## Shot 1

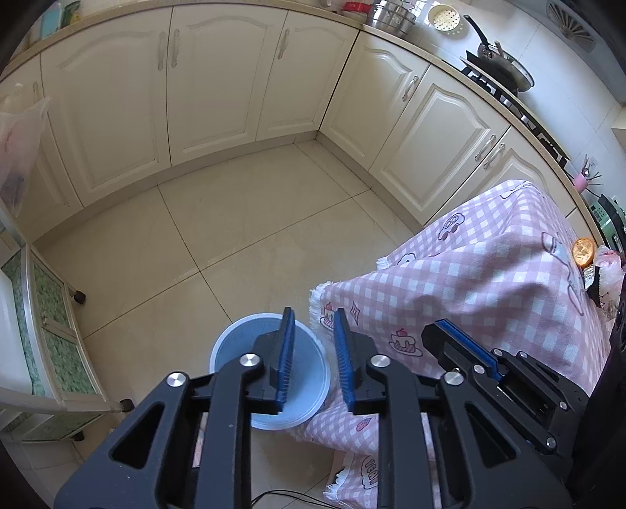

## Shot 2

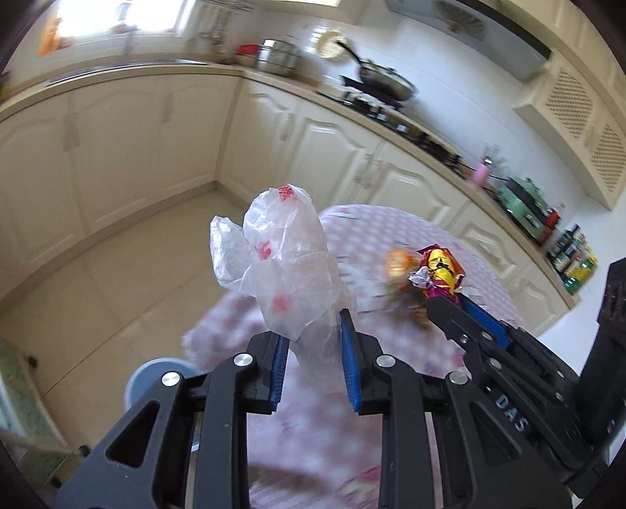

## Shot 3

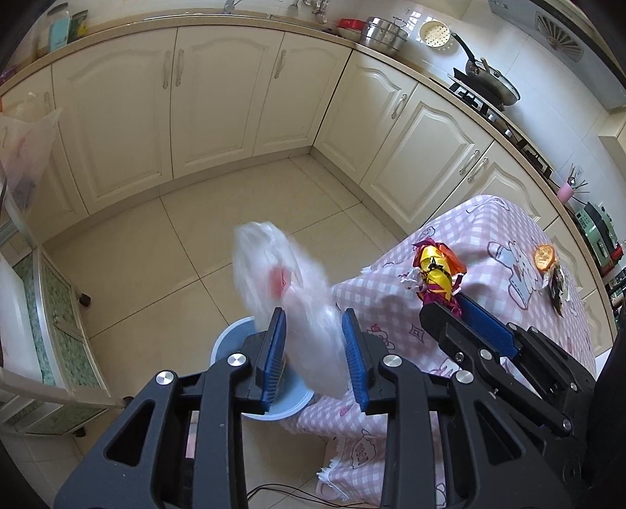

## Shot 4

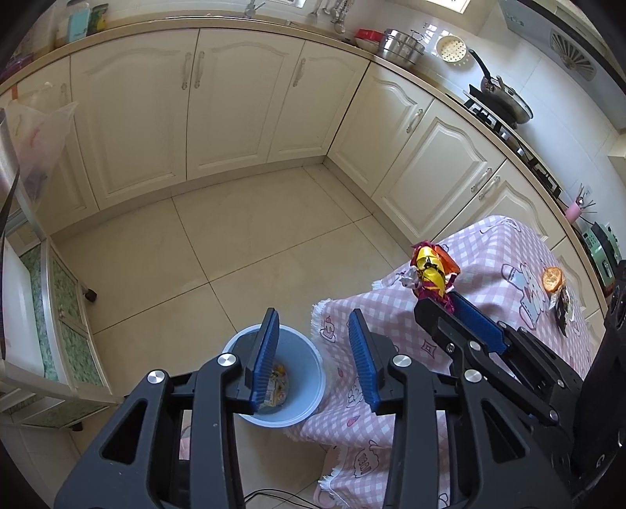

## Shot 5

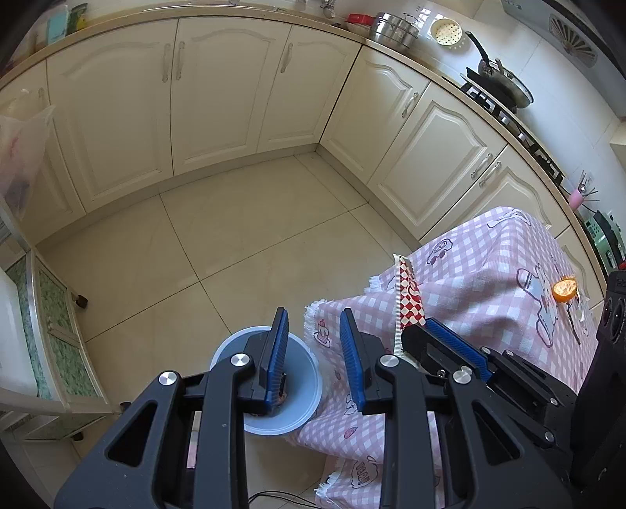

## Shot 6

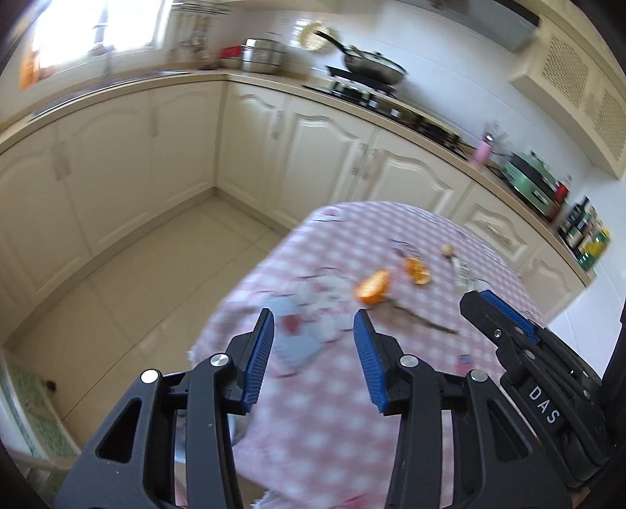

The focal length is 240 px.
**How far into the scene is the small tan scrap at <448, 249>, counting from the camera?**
0.354 m

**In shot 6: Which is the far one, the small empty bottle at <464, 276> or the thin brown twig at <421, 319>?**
the small empty bottle

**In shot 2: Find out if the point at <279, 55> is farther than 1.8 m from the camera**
no

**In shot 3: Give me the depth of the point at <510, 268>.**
0.189 m

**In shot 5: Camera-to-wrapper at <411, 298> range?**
0.150 m

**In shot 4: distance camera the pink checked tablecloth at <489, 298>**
0.208 m

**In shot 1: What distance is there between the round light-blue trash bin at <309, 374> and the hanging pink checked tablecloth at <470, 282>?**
0.461 m

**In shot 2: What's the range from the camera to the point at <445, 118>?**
1.088 m

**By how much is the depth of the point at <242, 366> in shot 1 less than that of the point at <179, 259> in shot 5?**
0.725 m

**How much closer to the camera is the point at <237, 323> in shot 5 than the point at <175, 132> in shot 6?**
0.136 m

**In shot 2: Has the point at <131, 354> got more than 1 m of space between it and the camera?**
no

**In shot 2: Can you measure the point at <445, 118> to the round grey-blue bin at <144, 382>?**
1.767 m

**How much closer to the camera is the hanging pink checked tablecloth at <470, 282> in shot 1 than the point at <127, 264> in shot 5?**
0.511 m

